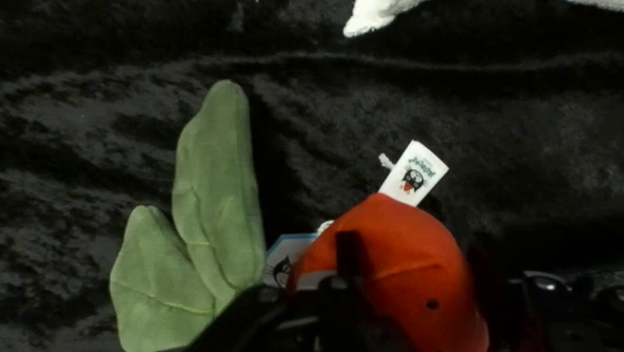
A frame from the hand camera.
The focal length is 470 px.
Find the depth of the white tag at (414, 173).
a: 403 mm
b: 850 mm
c: 191 mm
d: 91 mm
c
What is the distance between the camera and the spot at (546, 126)?
a: 664 mm
b: 180 mm
c: 94 mm
d: 346 mm
b
Could you estimate how far the beetroot plushy at (412, 278) is from the camera?
a: 147 mm
b: 102 mm
a
Work out which of the spot at (420, 0) and the spot at (13, 342) is closer to the camera.
a: the spot at (420, 0)
b: the spot at (13, 342)
a
